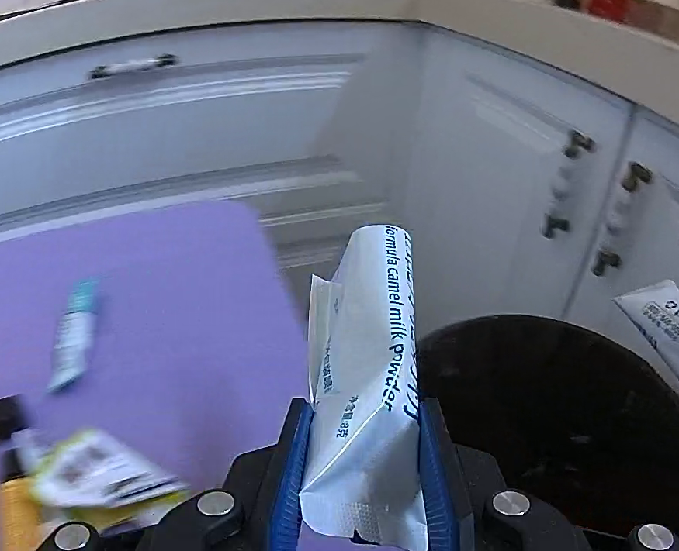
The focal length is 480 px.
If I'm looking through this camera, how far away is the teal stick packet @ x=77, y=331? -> 24.1 centimetres.
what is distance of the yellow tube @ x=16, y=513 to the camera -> 14.2 centimetres.
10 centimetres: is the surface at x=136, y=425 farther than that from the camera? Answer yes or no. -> Yes.
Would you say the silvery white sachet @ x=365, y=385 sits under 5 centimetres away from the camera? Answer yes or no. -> No.
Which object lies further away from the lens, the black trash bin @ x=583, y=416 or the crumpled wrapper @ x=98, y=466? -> The black trash bin.
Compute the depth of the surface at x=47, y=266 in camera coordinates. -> 30.7 centimetres.
